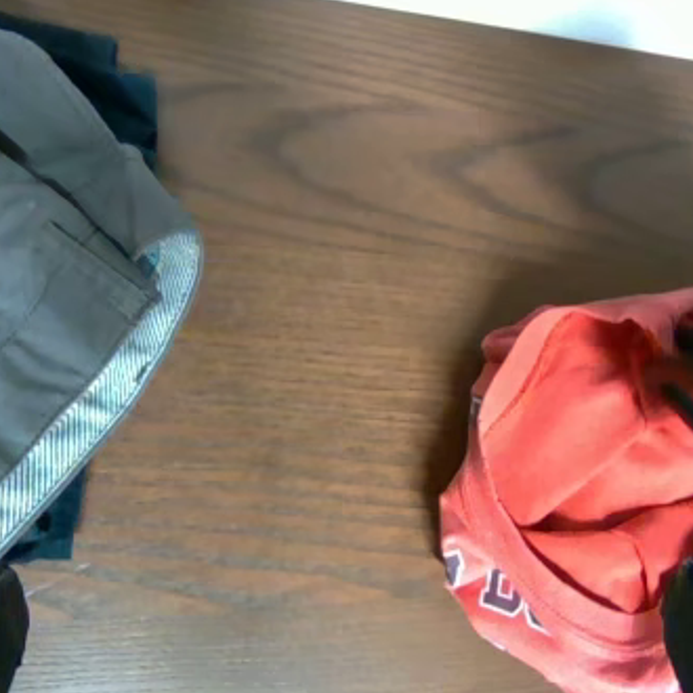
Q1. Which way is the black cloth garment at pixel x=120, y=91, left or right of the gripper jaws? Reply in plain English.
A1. To center on the black cloth garment at pixel x=120, y=91, the arm must translate left.

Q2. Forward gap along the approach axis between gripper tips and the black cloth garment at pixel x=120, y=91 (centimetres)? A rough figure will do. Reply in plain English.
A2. For the fingertips to be even with the black cloth garment at pixel x=120, y=91, the arm must advance 29 cm.

